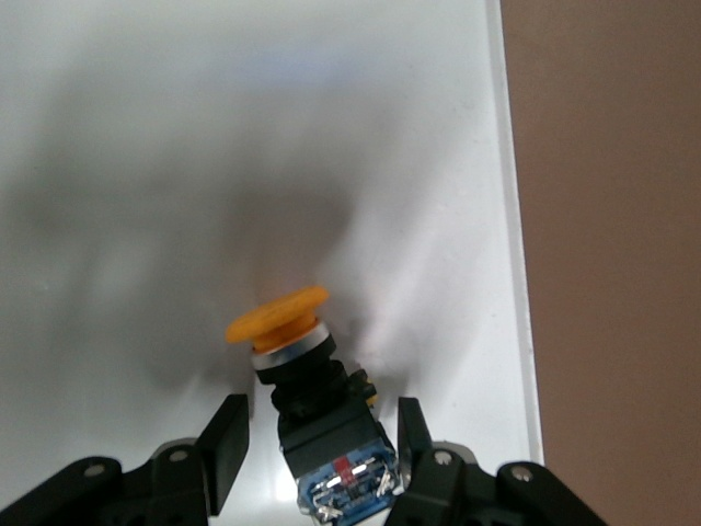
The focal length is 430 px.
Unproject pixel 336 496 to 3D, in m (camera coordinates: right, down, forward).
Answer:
(-0.005, 0.077, 0.139)

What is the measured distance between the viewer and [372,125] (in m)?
0.17

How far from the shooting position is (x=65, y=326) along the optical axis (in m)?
0.16

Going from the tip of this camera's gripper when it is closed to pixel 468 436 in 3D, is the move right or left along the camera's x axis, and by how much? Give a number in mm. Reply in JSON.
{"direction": "right", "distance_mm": 59}

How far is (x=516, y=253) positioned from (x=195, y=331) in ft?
0.44

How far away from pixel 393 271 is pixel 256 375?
66 millimetres

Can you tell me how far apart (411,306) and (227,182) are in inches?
3.47

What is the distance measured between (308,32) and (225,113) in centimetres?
4.7

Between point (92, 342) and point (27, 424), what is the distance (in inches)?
1.48

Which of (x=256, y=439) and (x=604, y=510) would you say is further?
(x=604, y=510)

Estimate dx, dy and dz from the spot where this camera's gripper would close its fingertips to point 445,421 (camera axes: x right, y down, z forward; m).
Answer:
(0.049, 0.005, 0.011)

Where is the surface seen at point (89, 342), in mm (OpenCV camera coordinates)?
(-100, 30, 160)

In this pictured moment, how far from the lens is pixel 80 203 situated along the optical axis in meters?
0.16

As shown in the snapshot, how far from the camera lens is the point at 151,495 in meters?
0.10

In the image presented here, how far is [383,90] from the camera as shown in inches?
6.74

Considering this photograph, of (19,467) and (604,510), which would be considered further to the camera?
(604,510)

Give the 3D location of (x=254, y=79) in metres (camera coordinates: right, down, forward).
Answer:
(-0.039, -0.073, 0.166)

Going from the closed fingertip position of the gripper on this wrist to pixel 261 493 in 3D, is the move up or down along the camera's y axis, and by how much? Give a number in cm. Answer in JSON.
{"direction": "down", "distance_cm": 3.0}

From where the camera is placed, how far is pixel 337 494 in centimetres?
13.9

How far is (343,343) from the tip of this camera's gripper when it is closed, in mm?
30

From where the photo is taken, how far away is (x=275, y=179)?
0.17 m

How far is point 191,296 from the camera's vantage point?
0.537ft

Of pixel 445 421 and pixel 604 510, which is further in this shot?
pixel 604 510

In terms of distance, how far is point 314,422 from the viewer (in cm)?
14.0

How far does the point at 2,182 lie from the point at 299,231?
11.0 centimetres
